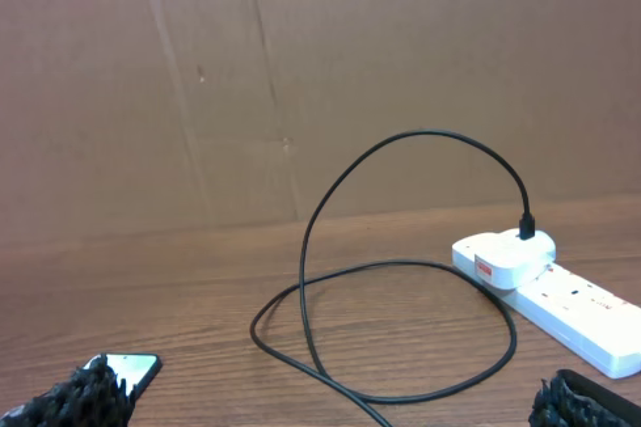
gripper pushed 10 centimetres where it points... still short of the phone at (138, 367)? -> yes
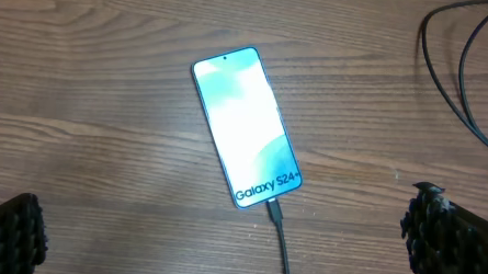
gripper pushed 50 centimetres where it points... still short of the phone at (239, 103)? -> no
